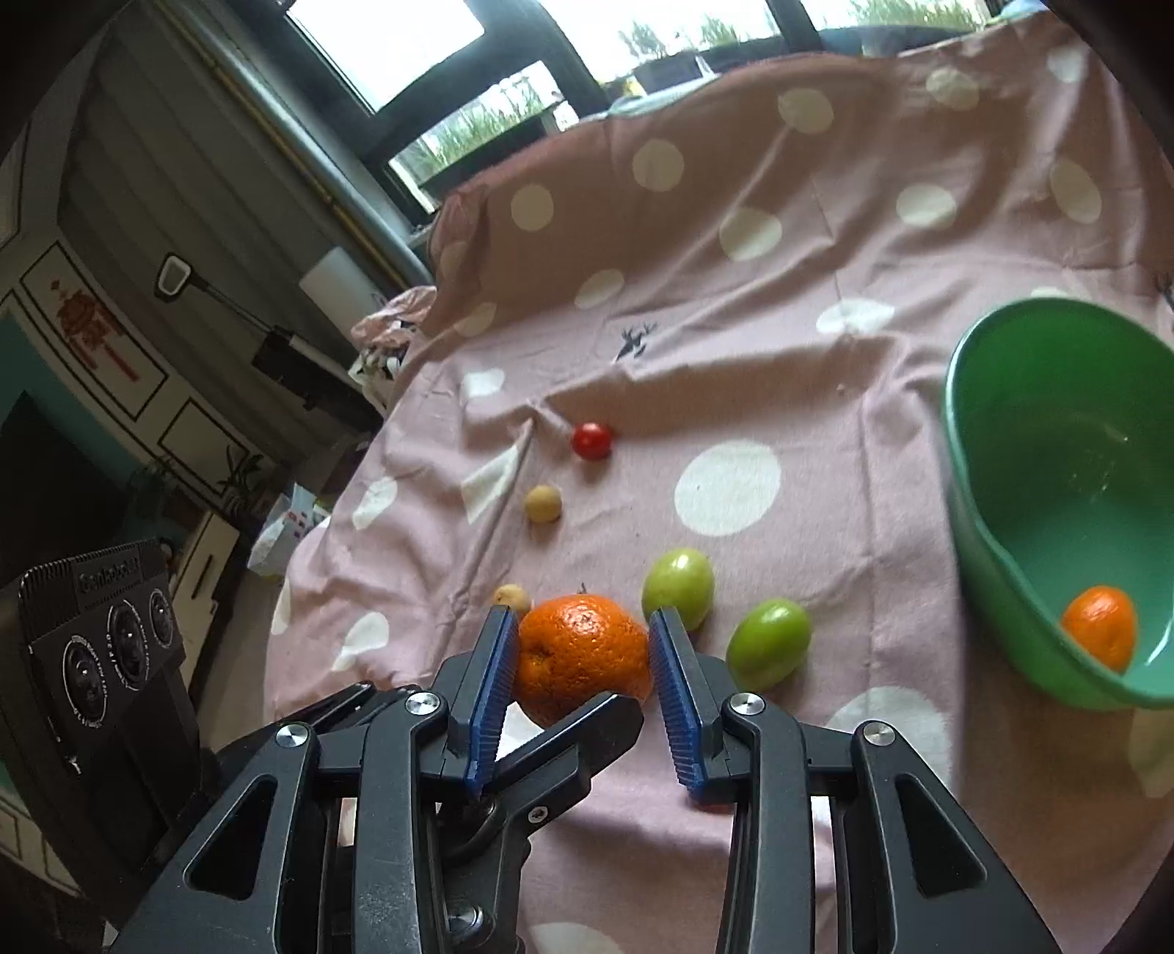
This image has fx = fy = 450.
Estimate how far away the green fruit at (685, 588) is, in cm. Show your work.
Real size ≈ 3.4 cm
Edge pixels: (646, 577), (712, 596)
Size in the image = √((712 - 646)² + (596 - 577)²) = 69 px
Depth = focal length × real size / size in the image = 450 × 3.4 / 69 = 22.2 cm
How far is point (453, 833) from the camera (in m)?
0.066
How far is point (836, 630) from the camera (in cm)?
17.8
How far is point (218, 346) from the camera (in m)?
1.383
